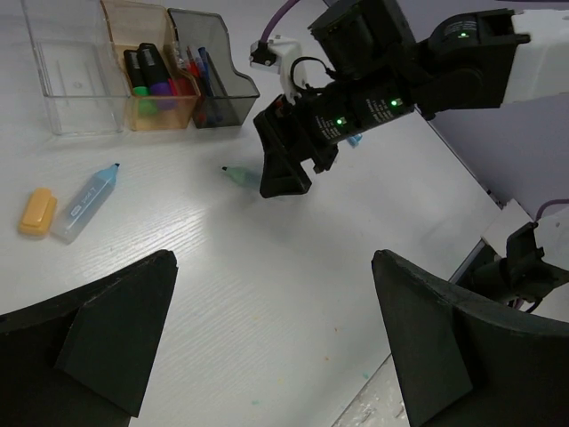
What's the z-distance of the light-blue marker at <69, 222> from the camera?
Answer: roughly 34.1 centimetres
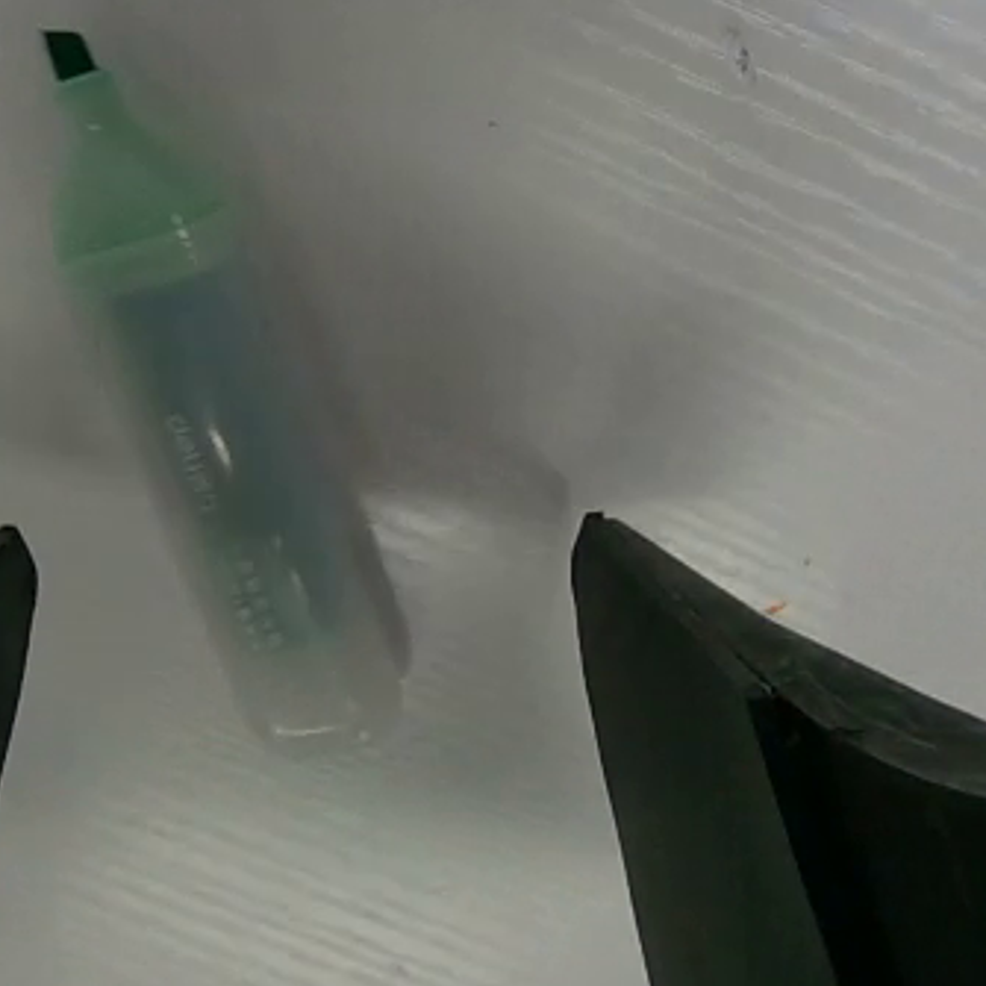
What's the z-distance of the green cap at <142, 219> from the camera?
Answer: roughly 14.4 centimetres
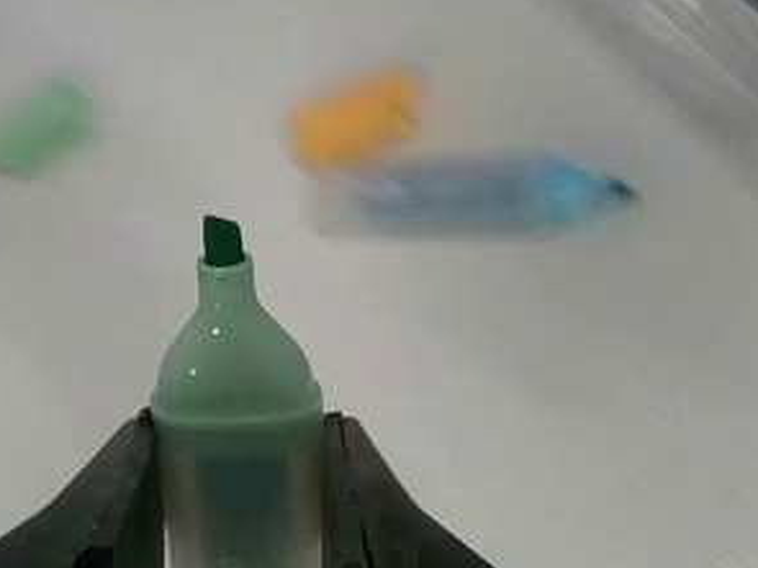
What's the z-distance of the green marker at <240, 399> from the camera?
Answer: roughly 13.2 centimetres
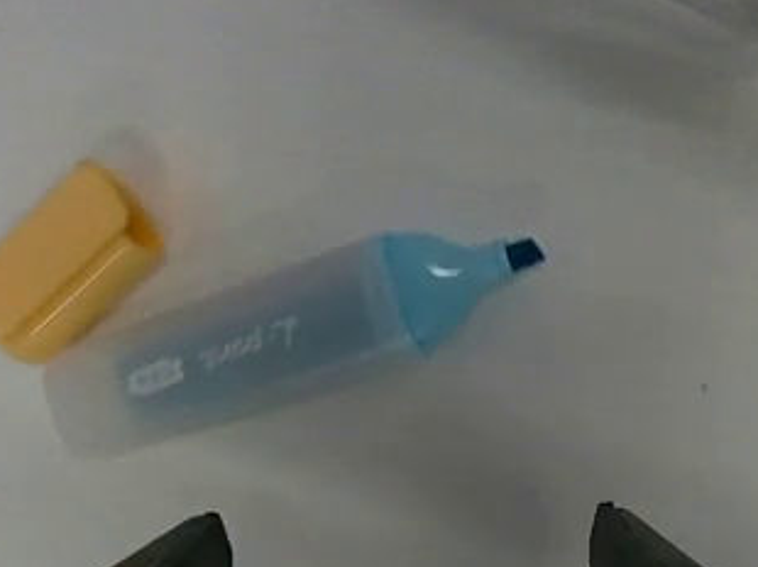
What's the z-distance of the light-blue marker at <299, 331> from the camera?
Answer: roughly 17.8 centimetres
